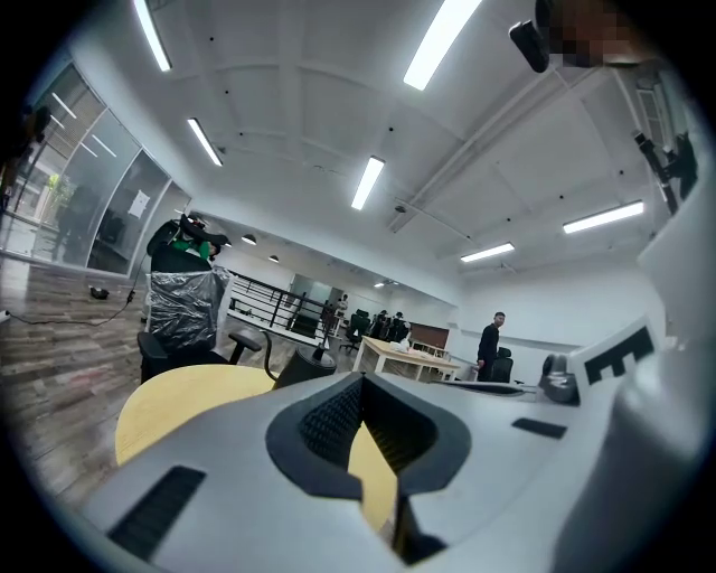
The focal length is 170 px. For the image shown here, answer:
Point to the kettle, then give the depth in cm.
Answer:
[297, 366], 35.8 cm

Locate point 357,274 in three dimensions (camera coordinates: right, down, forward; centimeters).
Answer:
(-8.1, -43.5, 558.3)

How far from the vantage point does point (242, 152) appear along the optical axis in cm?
298.8

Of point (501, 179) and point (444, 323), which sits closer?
point (501, 179)

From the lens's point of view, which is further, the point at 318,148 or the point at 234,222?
the point at 234,222

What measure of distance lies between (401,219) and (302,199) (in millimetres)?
2551

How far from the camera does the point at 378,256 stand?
4.325 meters

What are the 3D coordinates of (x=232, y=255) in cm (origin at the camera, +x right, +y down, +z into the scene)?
(-410.9, -103.6, 464.3)

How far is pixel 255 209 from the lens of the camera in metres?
3.695

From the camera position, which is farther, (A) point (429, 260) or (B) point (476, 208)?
(A) point (429, 260)

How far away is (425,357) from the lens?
2009mm

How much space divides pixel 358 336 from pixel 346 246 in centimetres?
229.6

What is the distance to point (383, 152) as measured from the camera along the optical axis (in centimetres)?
250.8

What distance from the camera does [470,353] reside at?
3872mm

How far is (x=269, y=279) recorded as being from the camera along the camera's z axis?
4.914 m

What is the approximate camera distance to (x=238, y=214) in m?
3.601

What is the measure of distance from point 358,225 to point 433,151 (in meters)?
2.486

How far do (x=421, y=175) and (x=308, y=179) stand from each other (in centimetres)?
266.5
